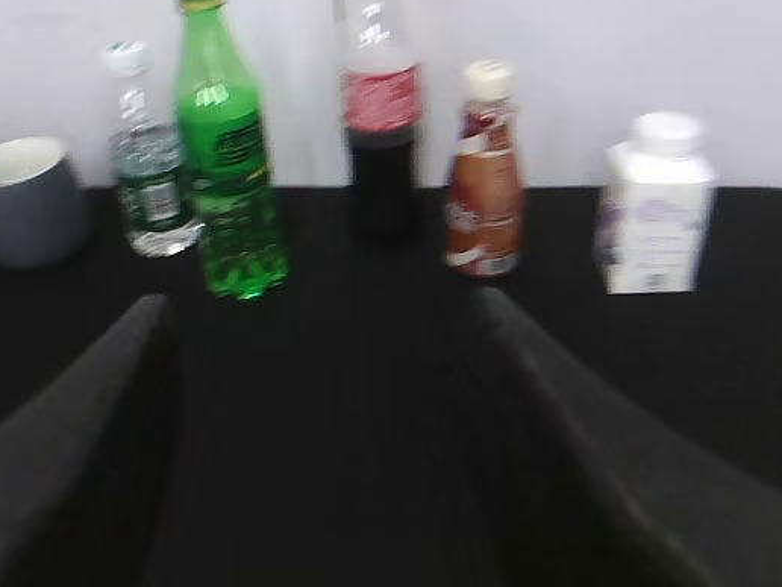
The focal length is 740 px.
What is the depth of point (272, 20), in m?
0.604
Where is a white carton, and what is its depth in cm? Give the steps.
Location: (656, 208)
Opposite edges: (642, 293), (670, 111)
Apparent span = √((670 − 642)² + (293 − 111)²) = 184 px
True span ≈ 12.1 cm
Depth = focal length × true span ÷ apparent span = 740 × 12.1 ÷ 184 = 48.7 cm
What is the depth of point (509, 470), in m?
0.093
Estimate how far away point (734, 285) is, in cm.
49.5
